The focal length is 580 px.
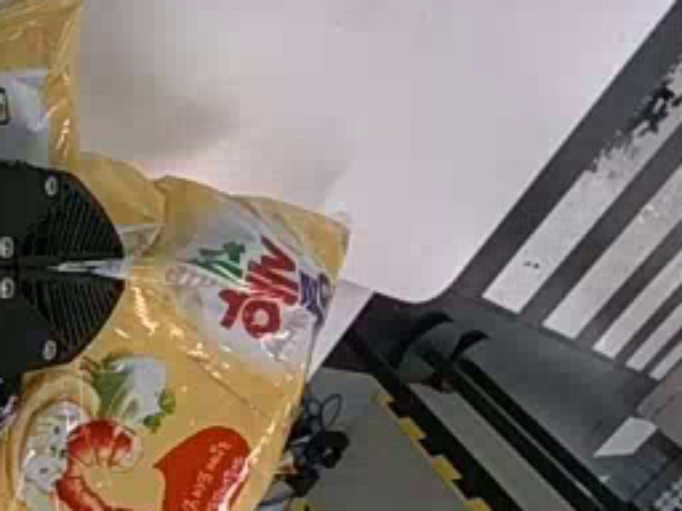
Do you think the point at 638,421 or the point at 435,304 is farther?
the point at 638,421

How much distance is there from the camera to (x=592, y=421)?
16.263ft

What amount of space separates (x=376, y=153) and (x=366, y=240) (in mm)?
70

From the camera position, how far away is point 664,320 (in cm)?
426.9

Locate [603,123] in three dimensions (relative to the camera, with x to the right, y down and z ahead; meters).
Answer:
(0.916, -0.463, 2.095)

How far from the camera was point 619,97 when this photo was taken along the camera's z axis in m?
2.051

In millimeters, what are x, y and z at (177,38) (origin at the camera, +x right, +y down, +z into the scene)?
(-74, -98, 256)

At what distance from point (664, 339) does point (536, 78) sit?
4919 mm

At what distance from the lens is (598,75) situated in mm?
462

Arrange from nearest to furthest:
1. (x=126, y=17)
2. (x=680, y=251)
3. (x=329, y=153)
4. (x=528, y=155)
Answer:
(x=126, y=17), (x=329, y=153), (x=528, y=155), (x=680, y=251)

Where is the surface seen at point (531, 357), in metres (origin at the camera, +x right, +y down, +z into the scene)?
(1.006, 0.547, 3.138)

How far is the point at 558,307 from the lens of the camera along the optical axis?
2906 millimetres

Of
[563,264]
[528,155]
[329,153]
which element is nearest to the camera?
[329,153]

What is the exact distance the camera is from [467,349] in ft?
8.352

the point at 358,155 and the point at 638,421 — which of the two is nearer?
the point at 358,155

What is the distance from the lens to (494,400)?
247.0cm

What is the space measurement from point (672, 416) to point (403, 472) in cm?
463.5

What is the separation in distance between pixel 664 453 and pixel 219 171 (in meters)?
10.953

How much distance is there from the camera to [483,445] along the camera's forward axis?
2462 millimetres

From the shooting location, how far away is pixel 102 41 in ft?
0.785

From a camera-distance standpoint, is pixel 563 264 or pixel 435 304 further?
pixel 563 264

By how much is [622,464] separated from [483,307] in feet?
21.012

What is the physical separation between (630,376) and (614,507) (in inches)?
115.61
